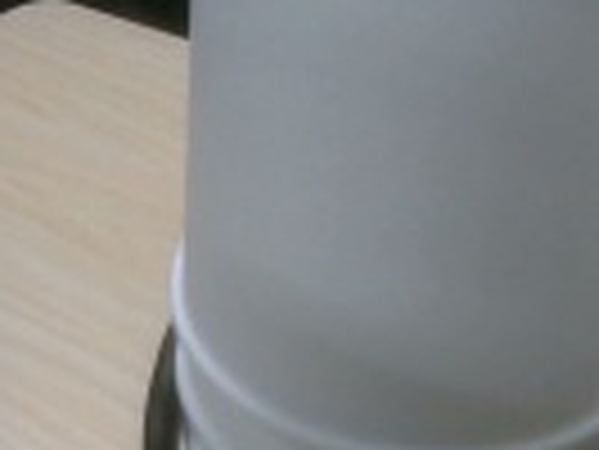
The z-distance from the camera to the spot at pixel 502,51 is 0.120 m.
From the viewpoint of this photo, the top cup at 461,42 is 0.120 m away.
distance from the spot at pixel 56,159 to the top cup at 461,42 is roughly 0.410 m
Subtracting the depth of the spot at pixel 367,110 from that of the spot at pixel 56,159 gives 0.378 m.
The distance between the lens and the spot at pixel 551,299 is 0.137 m.
